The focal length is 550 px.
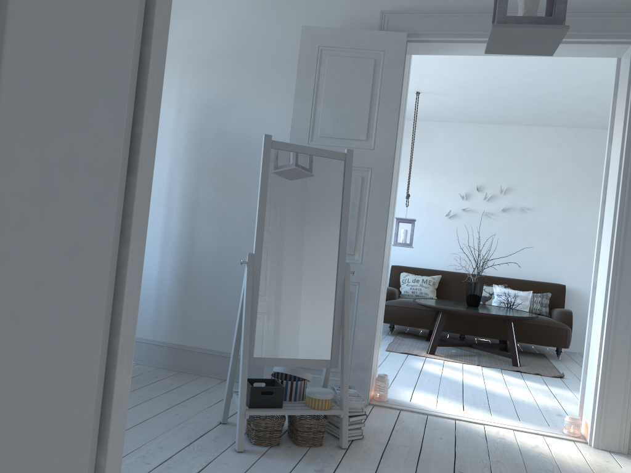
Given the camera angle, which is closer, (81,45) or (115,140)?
(81,45)

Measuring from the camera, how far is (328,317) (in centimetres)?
279

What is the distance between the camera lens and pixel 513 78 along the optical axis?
211 inches

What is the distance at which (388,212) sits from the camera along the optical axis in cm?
347

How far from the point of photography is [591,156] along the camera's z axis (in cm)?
683

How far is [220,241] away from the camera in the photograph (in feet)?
12.4

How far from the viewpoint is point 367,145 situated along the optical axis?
11.2 feet

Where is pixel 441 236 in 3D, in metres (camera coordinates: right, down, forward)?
(1.68, -0.13, 7.27)

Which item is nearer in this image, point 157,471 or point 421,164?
point 157,471

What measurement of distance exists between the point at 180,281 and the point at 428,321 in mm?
3408

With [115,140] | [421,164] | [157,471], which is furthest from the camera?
[421,164]

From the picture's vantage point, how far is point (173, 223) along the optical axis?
152 inches

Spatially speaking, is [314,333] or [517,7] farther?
[314,333]

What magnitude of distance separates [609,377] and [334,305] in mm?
1637

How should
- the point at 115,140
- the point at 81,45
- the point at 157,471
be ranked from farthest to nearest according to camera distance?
the point at 157,471, the point at 115,140, the point at 81,45

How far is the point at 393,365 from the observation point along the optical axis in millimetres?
4793

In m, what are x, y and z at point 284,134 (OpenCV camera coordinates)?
(-0.21, -0.75, 3.67)

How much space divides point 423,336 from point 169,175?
405 cm

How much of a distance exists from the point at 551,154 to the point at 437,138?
1.45 meters

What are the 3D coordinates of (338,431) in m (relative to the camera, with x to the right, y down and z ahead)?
(0.12, 0.94, 2.78)

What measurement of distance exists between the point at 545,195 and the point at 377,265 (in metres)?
4.45

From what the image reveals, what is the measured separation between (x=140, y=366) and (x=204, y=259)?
0.87m

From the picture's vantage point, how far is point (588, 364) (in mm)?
3391
